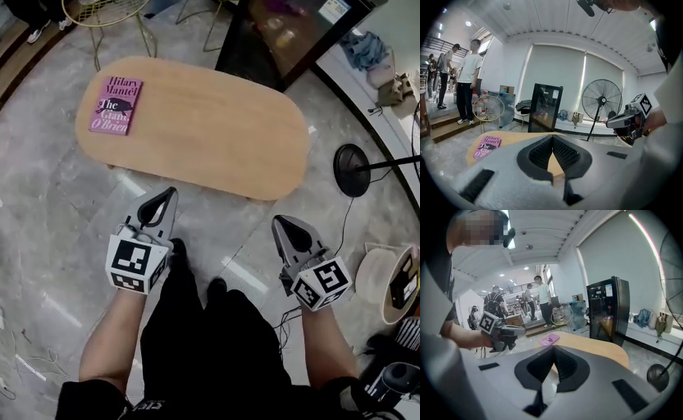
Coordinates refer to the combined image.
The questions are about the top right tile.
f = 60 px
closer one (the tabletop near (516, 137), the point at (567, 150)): point at (567, 150)
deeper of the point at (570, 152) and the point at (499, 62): point at (499, 62)
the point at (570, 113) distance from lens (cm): 159
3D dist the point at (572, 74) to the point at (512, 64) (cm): 188
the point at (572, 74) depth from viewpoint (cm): 167
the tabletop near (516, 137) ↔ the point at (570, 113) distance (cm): 135
